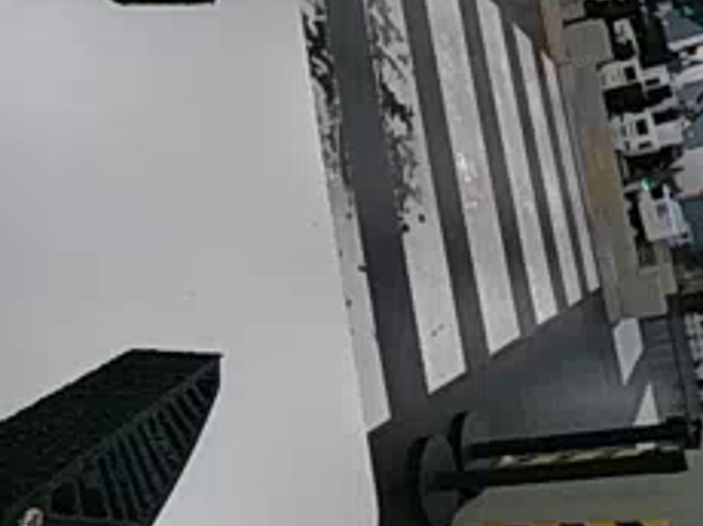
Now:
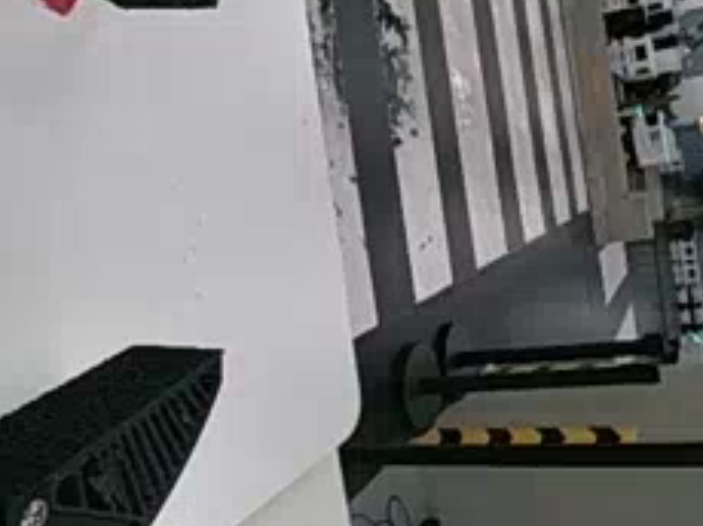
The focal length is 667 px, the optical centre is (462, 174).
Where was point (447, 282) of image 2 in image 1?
[460, 370]
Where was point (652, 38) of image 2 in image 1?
[652, 112]
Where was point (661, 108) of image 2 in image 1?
[666, 181]
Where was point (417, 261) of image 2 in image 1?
[428, 349]
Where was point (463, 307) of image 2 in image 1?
[477, 395]
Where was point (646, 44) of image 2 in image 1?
[646, 118]
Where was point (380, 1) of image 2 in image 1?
[384, 90]
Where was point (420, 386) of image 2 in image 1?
[435, 482]
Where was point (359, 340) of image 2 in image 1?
[371, 435]
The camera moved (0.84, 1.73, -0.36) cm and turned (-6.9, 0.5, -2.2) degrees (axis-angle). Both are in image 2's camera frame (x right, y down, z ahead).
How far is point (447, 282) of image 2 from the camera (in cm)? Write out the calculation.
Match in image 1: (460, 370)
Lens distortion: small
With the camera's turn undone = (460, 370) rotated by (6.9, -0.5, 2.2) degrees = (449, 285)
Parallax in y = 285 - 282 = 3 px, too small to triangulate
Depth by eye ≈ 293.5 cm
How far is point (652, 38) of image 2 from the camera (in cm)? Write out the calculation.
Match in image 1: (652, 112)
Lens distortion: small
With the camera's turn undone = (652, 112) rotated by (6.9, -0.5, 2.2) degrees = (653, 37)
Parallax in x = 653 - 652 = 1 px, too small to triangulate
Depth by eye ≈ 936.3 cm
